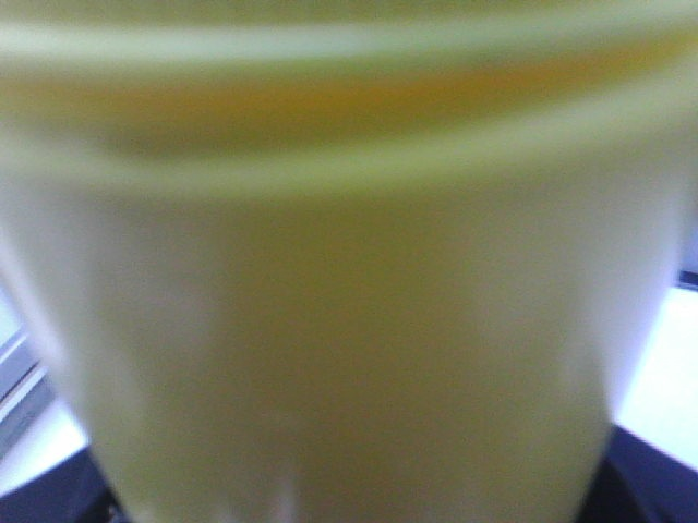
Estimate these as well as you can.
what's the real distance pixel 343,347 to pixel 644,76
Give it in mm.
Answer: 237 mm or so.
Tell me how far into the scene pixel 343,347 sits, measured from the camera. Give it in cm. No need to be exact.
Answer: The camera is 12 cm from pixel 343,347.
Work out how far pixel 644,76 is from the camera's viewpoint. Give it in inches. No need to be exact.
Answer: Approximately 11 in.
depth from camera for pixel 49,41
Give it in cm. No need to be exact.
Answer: I'd estimate 23 cm.
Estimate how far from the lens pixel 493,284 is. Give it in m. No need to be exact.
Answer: Close to 0.15 m.
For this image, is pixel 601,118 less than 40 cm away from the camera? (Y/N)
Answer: Y
